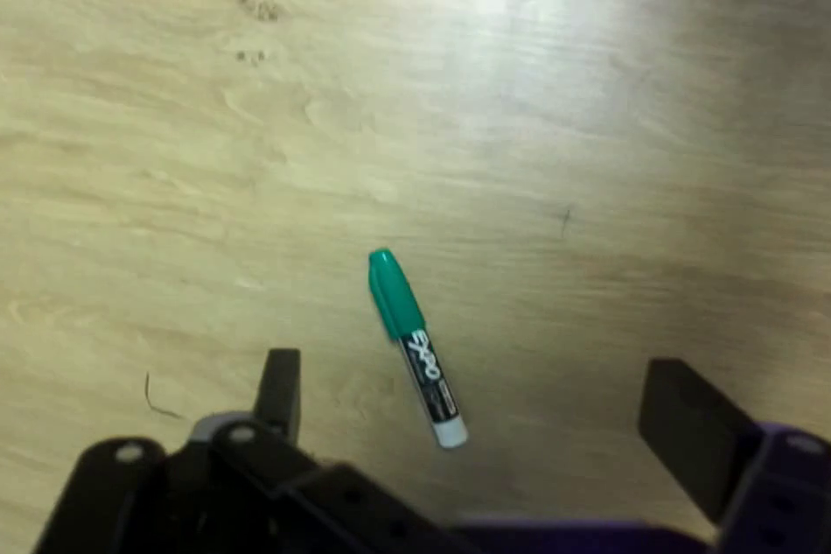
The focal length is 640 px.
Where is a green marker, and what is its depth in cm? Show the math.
Position in the image: (429, 372)
Endpoints: (375, 250), (455, 447)
Size in the image = √((455 − 375)² + (447 − 250)²) = 213 px
Actual size ≈ 12.9 cm
Distance = focal length × actual size / size in the image = 640 × 12.9 / 213 = 38.8 cm
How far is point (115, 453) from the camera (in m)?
0.11
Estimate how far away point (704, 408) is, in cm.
13.2
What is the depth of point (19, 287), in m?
0.44
